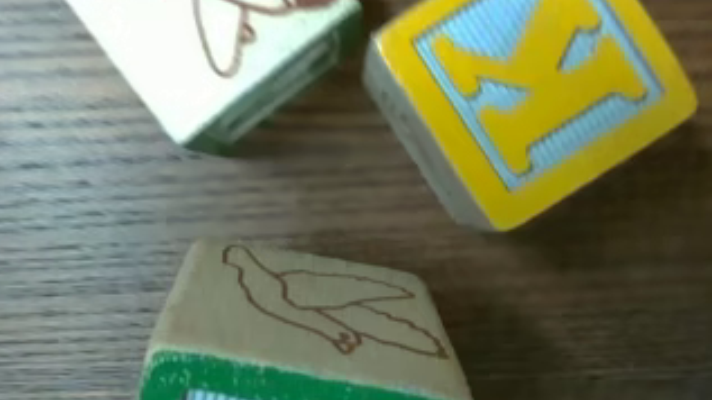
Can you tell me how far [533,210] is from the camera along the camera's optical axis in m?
0.09

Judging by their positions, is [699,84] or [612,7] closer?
[612,7]

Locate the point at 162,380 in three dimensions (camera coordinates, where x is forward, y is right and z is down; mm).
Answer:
(66, -18, 17)

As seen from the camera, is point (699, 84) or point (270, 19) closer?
point (270, 19)

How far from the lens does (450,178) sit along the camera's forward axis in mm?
98

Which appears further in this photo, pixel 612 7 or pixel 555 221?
pixel 555 221

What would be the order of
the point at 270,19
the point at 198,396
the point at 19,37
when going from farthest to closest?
1. the point at 19,37
2. the point at 270,19
3. the point at 198,396

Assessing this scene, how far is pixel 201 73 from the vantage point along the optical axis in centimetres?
9.1

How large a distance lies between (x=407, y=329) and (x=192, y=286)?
2.5 centimetres

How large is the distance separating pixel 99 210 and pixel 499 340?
0.07 meters

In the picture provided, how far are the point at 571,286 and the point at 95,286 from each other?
3.15 inches

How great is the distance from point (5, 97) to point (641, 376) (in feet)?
0.38

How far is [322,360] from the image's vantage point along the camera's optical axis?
0.07m

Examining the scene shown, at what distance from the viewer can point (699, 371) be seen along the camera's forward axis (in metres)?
0.12

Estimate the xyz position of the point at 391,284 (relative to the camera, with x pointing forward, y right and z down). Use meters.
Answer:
(0.095, 0.004, 0.011)

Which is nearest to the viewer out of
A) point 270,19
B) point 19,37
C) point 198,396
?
point 198,396

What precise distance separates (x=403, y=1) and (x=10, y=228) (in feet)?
0.26

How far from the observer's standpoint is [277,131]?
0.400ft

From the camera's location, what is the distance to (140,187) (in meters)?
0.12

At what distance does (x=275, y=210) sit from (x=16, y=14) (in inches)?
2.21

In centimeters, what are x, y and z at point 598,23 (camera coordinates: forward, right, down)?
(9.2, 2.9, -2.1)

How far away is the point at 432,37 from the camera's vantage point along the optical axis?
9.2 centimetres

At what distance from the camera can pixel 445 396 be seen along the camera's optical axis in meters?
0.07
